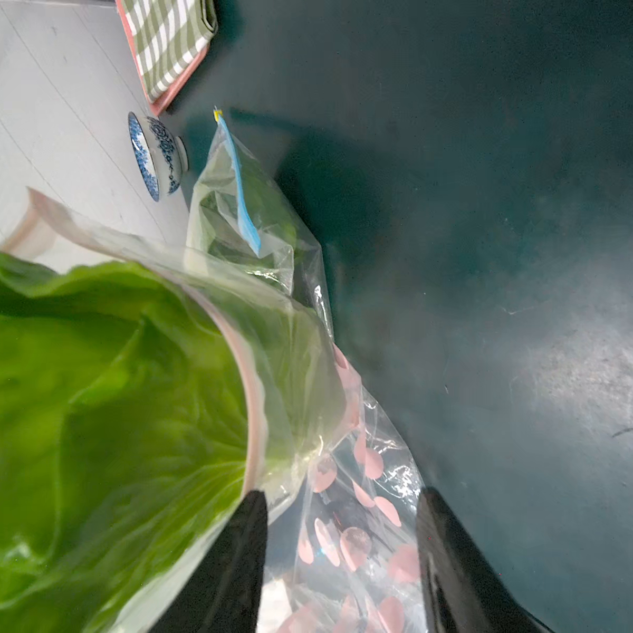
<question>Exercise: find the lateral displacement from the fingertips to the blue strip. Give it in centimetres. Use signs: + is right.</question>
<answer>-6.0</answer>
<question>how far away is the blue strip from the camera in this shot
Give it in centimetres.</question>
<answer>23.4</answer>
